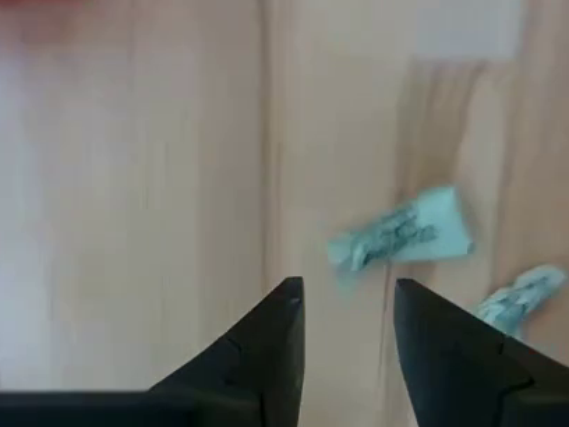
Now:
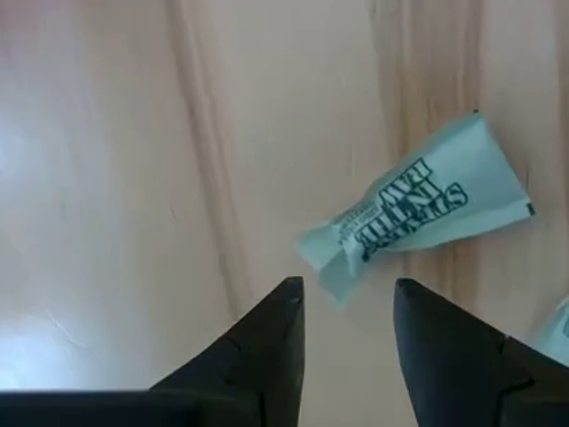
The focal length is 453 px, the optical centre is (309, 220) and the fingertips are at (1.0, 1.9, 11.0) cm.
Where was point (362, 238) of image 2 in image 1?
[366, 248]
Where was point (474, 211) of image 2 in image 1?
[438, 243]
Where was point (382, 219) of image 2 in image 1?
[382, 239]
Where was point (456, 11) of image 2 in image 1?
[451, 120]
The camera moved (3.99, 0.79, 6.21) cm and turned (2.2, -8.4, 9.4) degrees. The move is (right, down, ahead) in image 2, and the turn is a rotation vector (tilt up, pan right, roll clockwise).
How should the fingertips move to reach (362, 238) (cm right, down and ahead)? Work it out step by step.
Match in image 1: (366, 248)
Lens distortion: small
Without the rotation = (366, 248) rotated by (-2.2, 8.4, -9.4) degrees = (441, 251)
Parallax in x = 441 - 362 = 79 px
Pixels from centre = 441 - 309 = 132 px
Depth = (focal length × move right - pixels from centre × move ahead) / parallax = (453 × 3.99 - 132 × 6.21) / 79 = (1807.47 - 819.72) / 79 = 987.75 / 79 = 12.5 cm
Right of the camera = (x - centre x) × depth / focal length = (362 - 309) × 12.5 / 453 = 1.5 cm
Down from the camera = (y - centre y) × depth / focal length = (238 - 220) × 12.5 / 453 = 0.5 cm
From the fingertips = (right, down, depth) - fingertips = (1.5, 0.5, 12.5) - (1.0, 1.9, 11.0) = (0.5, -1.4, 1.5) cm
If I closed now, would that point be between the fingertips? no
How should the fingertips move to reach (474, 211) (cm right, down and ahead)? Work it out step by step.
Match in image 1: (438, 243)
Lens distortion: small
Without the rotation = (438, 243) rotated by (-2.2, 8.4, -9.4) degrees = (517, 234)
Parallax in x = 517 - 474 = 43 px
Pixels from centre = 517 - 309 = 208 px
Depth = (focal length × move right - pixels from centre × move ahead) / parallax = (453 × 3.99 - 208 × 6.21) / 43 = (1807.47 - 1291.68) / 43 = 515.79 / 43 = 12.0 cm
Right of the camera = (x - centre x) × depth / focal length = (474 - 309) × 12.0 / 453 = 4.4 cm
Down from the camera = (y - centre y) × depth / focal length = (211 - 220) × 12.0 / 453 = -0.2 cm
From the fingertips = (right, down, depth) - fingertips = (4.4, -0.2, 12.0) - (1.0, 1.9, 11.0) = (3.4, -2.1, 1.0) cm
If I closed now, would that point be between the fingertips? no
